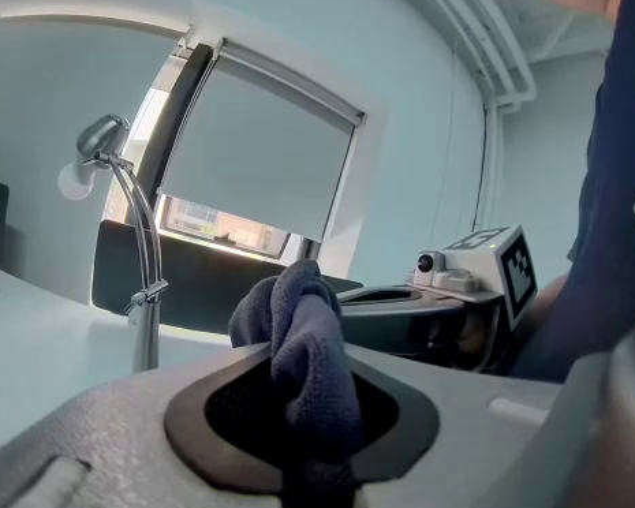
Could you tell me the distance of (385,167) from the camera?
2.685 feet

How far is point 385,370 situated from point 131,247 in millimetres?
568

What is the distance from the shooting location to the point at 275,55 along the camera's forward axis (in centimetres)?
61.1

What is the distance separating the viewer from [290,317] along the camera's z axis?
98 millimetres

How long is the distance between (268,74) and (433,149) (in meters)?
0.909

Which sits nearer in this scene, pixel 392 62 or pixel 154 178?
pixel 154 178

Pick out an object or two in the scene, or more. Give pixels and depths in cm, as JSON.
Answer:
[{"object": "cloth", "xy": [306, 351], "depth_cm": 8.3}, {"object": "lamp", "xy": [148, 339], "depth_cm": 19.4}]

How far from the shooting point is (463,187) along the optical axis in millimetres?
1189

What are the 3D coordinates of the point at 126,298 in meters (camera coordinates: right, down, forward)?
(-0.480, 0.121, 0.396)

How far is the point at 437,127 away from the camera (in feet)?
3.178

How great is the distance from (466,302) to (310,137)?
0.907 meters

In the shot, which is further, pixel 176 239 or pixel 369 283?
pixel 369 283

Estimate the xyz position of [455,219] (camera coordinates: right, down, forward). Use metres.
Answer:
(0.886, -0.213, 1.185)

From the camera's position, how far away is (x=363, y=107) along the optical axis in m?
0.843

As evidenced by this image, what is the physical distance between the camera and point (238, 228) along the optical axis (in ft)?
3.577

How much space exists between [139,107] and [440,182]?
4.670 feet

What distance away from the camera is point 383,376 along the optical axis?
7.2 centimetres

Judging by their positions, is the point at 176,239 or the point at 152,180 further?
the point at 152,180
